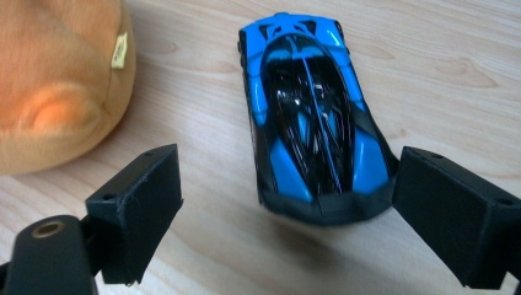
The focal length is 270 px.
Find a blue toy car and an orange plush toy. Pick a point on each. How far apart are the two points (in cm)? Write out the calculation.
Blue toy car: pixel (326, 162), depth ≈ 12.2 cm
Orange plush toy: pixel (68, 52), depth ≈ 11.0 cm
Difference across the image ≈ 11.9 cm
Depth difference = 12.2 - 11.0 = 1.2 cm
Distance = sqrt(difference across the image^2 + depth difference^2) = sqrt(11.9^2 + 1.2^2) = 12.0 cm
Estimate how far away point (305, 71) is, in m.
0.146
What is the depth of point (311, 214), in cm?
11.2
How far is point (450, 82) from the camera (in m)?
0.178
